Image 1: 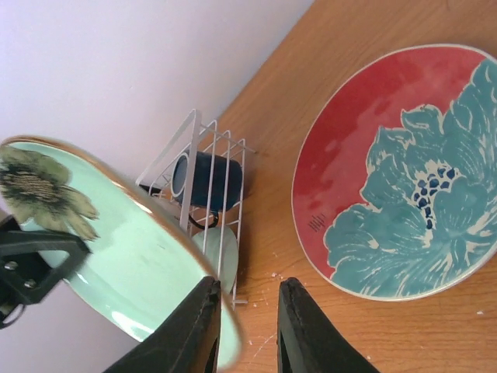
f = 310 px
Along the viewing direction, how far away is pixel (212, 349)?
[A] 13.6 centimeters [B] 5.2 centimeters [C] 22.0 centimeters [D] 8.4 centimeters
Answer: D
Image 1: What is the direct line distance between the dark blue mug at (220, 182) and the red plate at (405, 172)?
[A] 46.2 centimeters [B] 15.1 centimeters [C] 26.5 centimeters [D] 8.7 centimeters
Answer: C
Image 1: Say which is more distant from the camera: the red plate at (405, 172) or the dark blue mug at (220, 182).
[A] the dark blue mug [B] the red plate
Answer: A
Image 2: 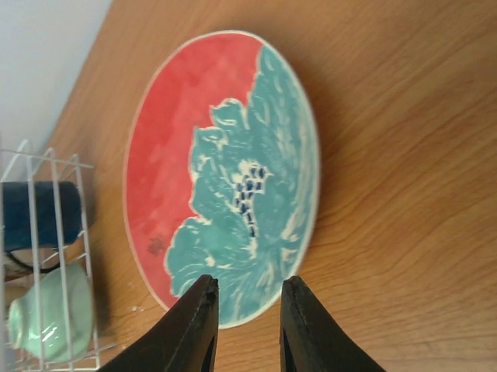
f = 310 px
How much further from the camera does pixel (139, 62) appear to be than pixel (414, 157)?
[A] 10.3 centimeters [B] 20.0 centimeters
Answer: B
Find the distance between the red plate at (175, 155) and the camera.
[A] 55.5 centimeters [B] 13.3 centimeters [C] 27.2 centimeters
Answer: C
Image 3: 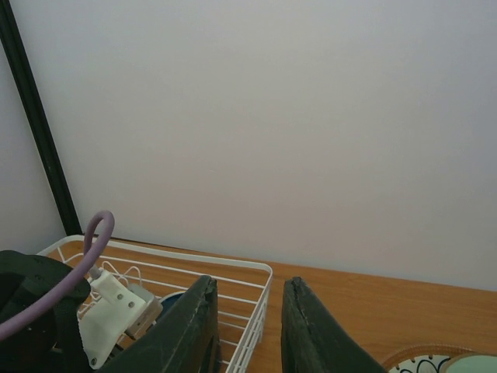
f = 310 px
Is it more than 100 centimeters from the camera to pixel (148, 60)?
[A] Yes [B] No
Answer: B
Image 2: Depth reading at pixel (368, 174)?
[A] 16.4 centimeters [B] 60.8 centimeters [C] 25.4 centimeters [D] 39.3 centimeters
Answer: A
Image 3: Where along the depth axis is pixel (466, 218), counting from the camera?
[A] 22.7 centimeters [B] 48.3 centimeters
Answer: B
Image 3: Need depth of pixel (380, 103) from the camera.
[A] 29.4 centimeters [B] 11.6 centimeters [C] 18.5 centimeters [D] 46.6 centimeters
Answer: D
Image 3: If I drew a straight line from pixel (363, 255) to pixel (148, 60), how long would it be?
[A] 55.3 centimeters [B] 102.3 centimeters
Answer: A
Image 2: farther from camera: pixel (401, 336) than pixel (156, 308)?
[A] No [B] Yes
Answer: A
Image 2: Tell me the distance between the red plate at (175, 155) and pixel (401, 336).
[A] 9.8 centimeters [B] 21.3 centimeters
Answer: B
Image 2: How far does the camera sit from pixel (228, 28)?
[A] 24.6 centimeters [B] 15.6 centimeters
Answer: A
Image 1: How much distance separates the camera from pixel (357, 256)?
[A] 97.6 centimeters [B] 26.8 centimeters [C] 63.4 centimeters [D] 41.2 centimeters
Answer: B
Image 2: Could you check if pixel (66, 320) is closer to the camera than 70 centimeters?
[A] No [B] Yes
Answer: B
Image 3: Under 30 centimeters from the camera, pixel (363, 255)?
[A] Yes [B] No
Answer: B
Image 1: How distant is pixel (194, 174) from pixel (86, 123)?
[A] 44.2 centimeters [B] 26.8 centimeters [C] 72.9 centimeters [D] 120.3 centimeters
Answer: A
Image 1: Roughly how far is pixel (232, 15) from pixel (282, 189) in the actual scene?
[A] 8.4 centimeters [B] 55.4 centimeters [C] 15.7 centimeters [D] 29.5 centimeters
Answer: D
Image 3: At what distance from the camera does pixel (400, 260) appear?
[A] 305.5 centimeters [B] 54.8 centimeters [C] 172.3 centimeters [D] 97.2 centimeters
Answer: B
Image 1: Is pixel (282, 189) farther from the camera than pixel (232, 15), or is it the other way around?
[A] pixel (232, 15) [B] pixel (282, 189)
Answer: A
